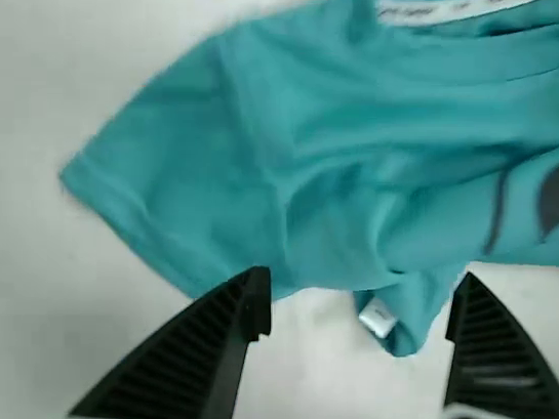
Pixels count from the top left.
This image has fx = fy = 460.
Query: what is distance of the small white tag at (377, 322) to the camera
Tell me briefly.
Result: Estimated at 238 millimeters.
Query: Can you tell how far the spot at (185, 17) is from the camera? Tell me briefly.
Result: About 210 millimeters.
Query: Camera-to-spot at (158, 362) range? Tell me briefly.
Result: Roughly 93 millimeters from the viewpoint.
Query: Tell me how far into the scene the spot at (334, 61) sits, measured from the camera. Tell me briefly.
Result: Looks like 208 millimeters.
Query: What's the distance from my viewpoint to the spot at (115, 192)? Tell me briefly.
Result: Somewhere near 233 millimeters.
Query: Say how far the small white tag at (377, 322) is from the spot at (503, 204). Answer in a sentence.
Result: The distance is about 85 millimeters.
